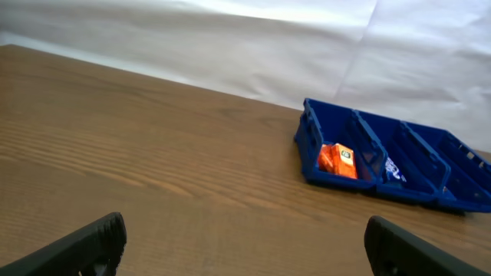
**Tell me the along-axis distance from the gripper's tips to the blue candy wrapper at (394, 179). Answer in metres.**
0.276m.

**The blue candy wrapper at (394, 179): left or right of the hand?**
Right.

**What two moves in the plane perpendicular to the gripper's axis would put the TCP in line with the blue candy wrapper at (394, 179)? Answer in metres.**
Right 0.235m, down 0.165m.

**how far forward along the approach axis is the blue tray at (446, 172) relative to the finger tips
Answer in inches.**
9.7in.

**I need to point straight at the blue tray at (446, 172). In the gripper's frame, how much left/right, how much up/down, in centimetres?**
Right 28.4cm, down 12.9cm.

